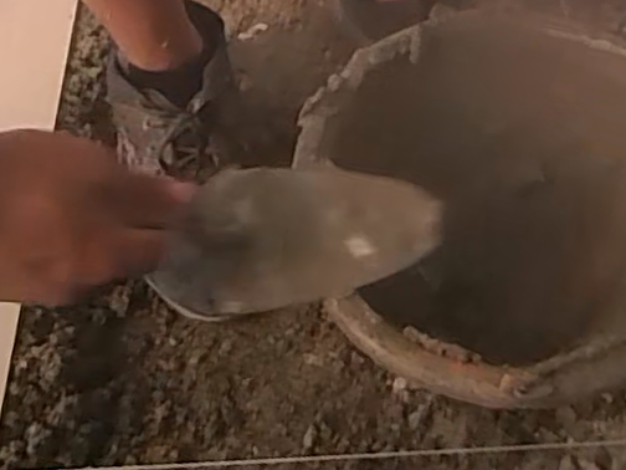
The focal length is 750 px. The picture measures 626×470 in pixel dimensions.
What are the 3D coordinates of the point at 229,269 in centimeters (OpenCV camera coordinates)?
(-4.8, 1.9, 44.7)

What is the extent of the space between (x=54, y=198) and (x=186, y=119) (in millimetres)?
211

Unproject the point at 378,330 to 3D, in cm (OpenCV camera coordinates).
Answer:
(3.7, 5.2, 42.5)

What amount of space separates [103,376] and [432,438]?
0.230 metres

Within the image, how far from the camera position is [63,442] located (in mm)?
493

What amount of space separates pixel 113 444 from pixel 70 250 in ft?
0.704

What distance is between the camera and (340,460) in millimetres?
514

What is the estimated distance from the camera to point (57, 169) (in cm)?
34.3

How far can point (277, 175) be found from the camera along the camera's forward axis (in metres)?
0.467

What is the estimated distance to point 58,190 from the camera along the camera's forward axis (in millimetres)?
337

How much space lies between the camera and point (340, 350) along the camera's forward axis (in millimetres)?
551

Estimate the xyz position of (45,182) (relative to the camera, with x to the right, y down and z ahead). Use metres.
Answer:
(-0.116, -0.024, 0.333)

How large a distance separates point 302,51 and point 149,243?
1.136ft

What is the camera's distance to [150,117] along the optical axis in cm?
54.8

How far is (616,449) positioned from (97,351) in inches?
14.41

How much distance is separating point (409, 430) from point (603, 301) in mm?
160

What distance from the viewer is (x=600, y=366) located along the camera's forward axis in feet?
1.303

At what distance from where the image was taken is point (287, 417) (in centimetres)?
53.4
